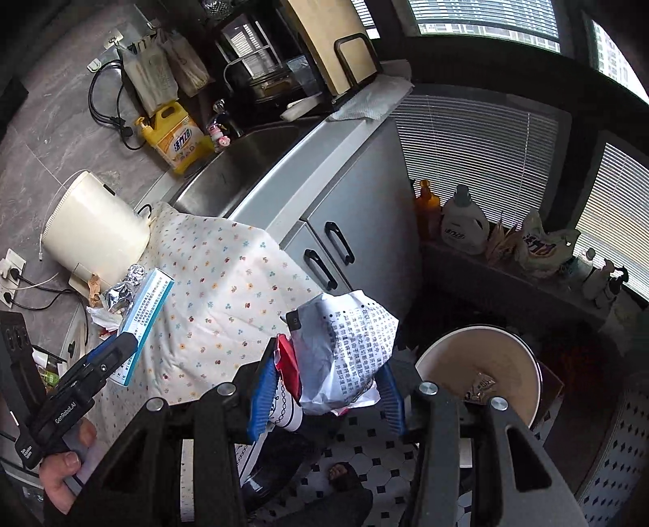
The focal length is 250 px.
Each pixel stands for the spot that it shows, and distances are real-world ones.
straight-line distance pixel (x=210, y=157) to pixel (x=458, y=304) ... 1.104 metres
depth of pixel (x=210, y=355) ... 0.288 metres
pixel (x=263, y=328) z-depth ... 0.341 metres
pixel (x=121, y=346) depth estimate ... 0.139 metres
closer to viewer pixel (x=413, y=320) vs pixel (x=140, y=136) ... pixel (x=140, y=136)
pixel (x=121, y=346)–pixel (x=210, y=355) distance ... 0.157 metres
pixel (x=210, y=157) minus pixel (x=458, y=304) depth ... -0.405 metres
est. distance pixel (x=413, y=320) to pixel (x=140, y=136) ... 1.252 metres
